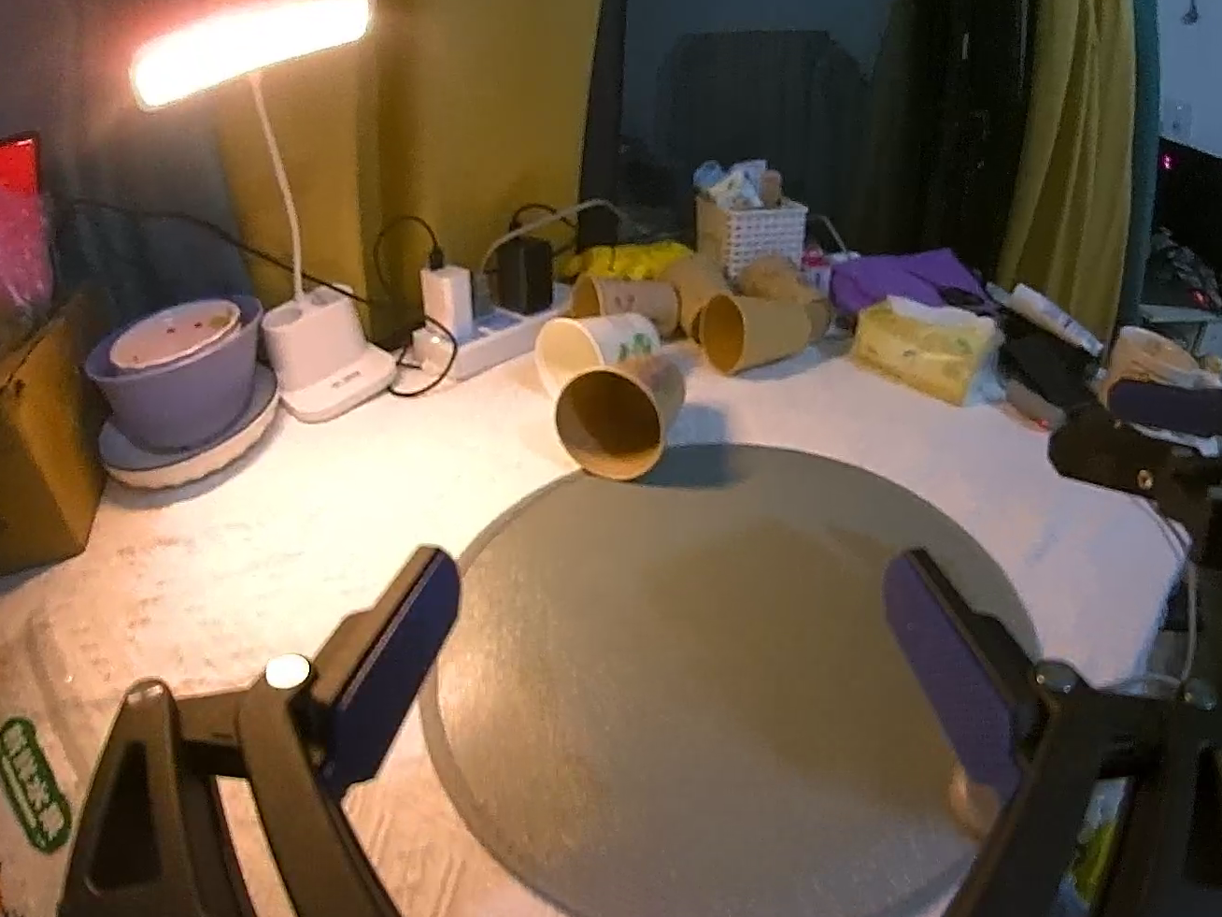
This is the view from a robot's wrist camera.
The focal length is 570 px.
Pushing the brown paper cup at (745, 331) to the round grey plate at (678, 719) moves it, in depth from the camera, closer
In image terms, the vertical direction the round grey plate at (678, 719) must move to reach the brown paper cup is up.
